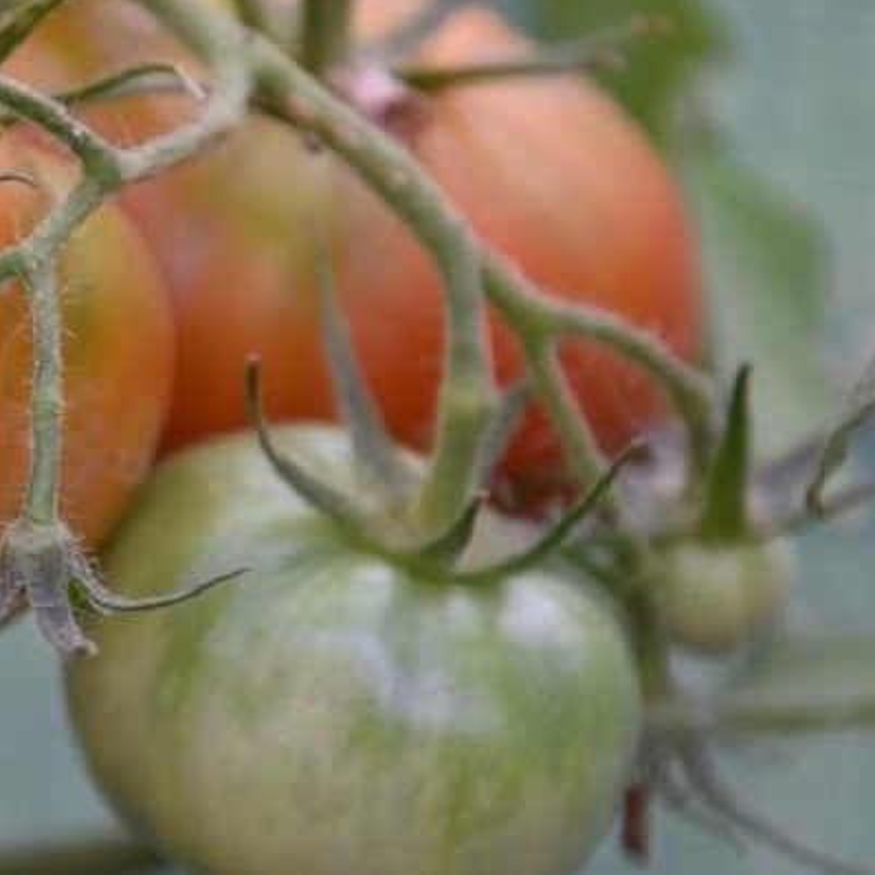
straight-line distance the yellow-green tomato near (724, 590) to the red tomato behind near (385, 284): 51mm.
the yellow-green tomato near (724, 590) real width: 15mm.
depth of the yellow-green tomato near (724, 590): 430mm.
